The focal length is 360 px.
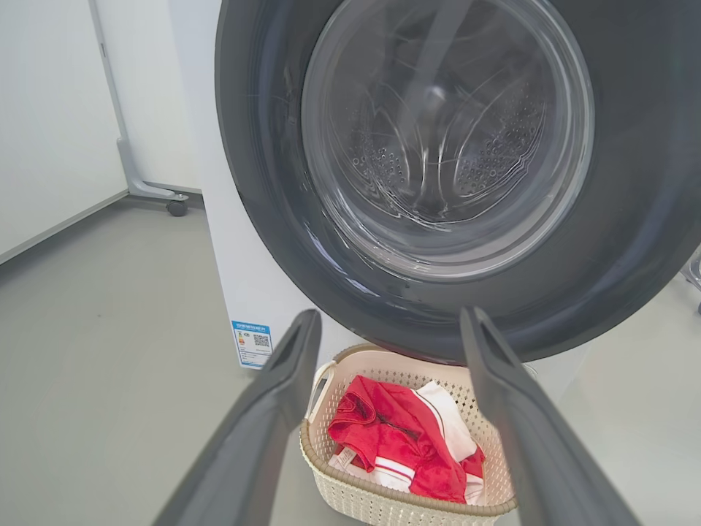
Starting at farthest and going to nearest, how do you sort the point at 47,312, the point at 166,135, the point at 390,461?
the point at 166,135, the point at 47,312, the point at 390,461

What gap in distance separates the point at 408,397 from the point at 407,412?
2.2 cm

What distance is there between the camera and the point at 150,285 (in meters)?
0.77

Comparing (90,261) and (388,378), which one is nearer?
(388,378)

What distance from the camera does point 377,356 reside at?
55.7cm

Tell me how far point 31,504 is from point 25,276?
0.47 metres

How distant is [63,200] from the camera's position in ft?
3.07

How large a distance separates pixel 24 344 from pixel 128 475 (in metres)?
0.31

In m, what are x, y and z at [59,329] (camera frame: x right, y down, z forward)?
(-0.498, 0.114, 0.637)

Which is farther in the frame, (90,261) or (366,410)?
(90,261)

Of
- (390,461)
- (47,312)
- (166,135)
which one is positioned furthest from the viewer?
(166,135)

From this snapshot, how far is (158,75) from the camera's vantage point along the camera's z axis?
985 mm

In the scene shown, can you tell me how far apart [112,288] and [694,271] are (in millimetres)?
1481

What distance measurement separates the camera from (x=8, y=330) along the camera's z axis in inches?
24.08

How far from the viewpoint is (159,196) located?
111.8 cm

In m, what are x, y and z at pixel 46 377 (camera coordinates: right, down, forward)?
(-0.461, 0.173, 0.557)

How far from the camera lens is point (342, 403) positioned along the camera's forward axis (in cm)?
51.9

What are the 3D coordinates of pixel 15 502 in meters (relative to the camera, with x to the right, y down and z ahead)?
(-0.393, 0.279, 0.412)

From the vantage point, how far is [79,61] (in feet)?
2.94

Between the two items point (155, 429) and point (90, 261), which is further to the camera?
point (90, 261)

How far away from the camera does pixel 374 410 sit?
19.74 inches

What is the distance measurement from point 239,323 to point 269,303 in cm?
7.4

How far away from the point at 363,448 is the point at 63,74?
3.439 ft
